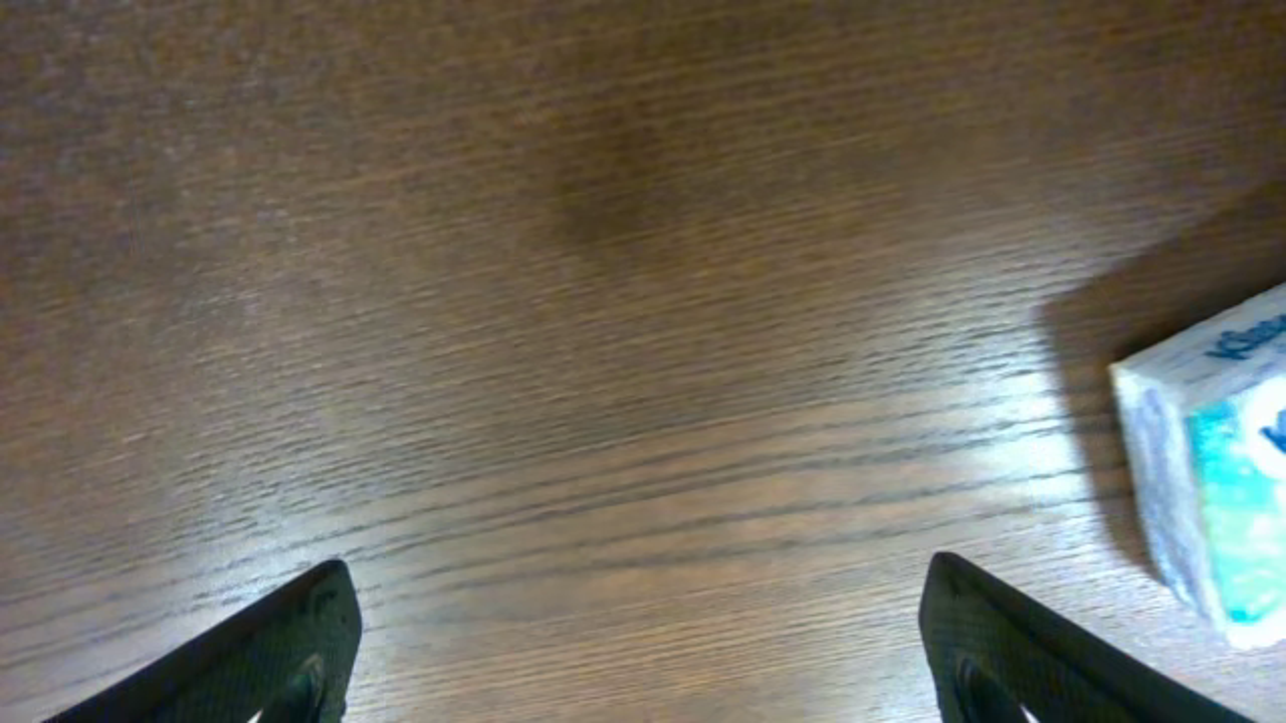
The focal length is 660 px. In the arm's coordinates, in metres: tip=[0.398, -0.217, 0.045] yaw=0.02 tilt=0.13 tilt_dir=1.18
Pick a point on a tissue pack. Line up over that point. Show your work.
Tissue pack: at (1202, 384)
Spot straight below the gripper: (629, 437)
Gap right in the picture ≈ 0.112 m
Gap up in the picture ≈ 0.019 m
Picture right, in the arm's axes = (cos(yaw), sin(yaw)) = (cos(0.02), sin(0.02)) = (1.000, 0.020)
Picture up, in the arm's axes = (-sin(yaw), cos(yaw)) = (-0.020, 1.000)
Move = gap right · picture right + gap up · picture up = 0.112 · (1.000, 0.020) + 0.019 · (-0.020, 1.000) = (0.112, 0.021) m
Goal = tip + move = (0.398, -0.217) + (0.112, 0.021) = (0.510, -0.196) m
Length of the move = √(0.112² + 0.021²) = 0.114 m
Lined up before moving (within 0.02 m)? 0.114 ≥ 0.02, so no
